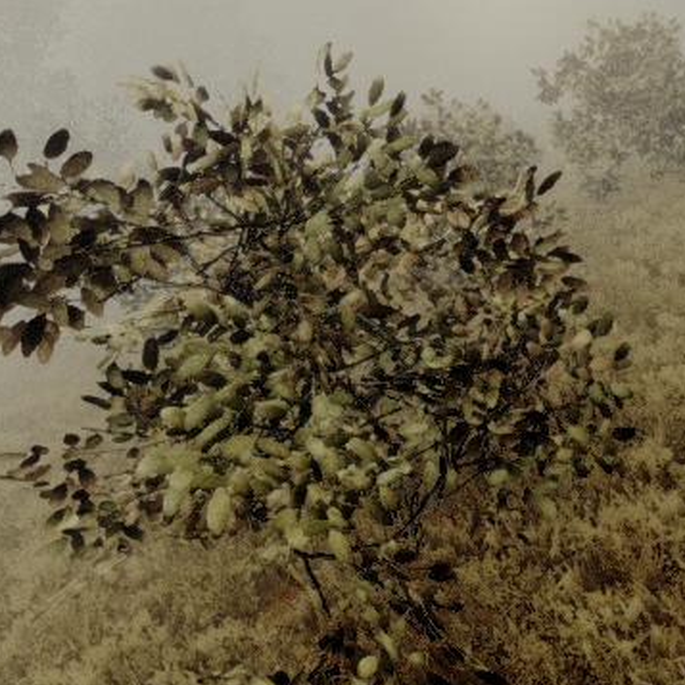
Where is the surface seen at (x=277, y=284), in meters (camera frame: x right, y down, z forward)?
(-0.31, -0.31, 3.28)

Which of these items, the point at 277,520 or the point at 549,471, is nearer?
the point at 277,520

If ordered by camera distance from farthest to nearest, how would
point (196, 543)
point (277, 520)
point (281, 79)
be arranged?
point (281, 79), point (196, 543), point (277, 520)

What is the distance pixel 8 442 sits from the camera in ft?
41.0

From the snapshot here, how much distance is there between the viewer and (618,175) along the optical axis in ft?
42.4

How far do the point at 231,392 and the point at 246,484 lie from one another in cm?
40

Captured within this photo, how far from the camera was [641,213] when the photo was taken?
9374 millimetres

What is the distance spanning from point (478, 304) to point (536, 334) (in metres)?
0.44

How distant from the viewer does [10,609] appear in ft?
22.0

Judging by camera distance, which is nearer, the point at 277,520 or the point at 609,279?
the point at 277,520

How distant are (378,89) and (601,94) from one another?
10.1 meters

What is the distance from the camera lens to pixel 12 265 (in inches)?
106

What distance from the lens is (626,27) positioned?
10066 millimetres

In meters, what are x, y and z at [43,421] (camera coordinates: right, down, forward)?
(-5.78, 1.45, 13.76)

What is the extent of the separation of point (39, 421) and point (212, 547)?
10.4 m

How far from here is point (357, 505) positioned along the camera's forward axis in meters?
2.99

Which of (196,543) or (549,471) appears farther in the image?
(196,543)

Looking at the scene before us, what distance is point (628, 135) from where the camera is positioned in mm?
11165

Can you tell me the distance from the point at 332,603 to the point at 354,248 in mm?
2740

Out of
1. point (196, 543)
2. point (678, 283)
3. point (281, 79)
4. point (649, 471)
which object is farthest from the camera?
point (281, 79)

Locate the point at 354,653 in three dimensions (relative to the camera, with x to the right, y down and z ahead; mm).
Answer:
(119, 1924, 4146)
